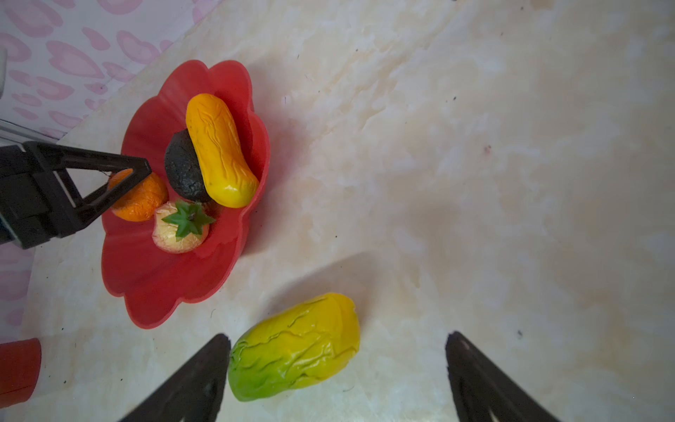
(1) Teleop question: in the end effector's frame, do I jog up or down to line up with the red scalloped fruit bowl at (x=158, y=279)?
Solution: down
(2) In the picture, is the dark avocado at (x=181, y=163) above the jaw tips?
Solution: yep
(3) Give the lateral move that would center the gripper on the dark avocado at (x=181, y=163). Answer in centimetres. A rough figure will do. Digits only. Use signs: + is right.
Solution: -15
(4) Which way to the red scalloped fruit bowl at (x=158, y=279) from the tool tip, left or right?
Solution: left
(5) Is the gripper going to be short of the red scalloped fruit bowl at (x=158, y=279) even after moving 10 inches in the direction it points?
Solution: nope
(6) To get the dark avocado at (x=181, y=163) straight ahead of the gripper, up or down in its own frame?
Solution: up
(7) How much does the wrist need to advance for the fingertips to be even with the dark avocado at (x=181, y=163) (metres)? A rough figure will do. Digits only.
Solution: 0.17
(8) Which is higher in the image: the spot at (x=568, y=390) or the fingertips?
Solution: the fingertips
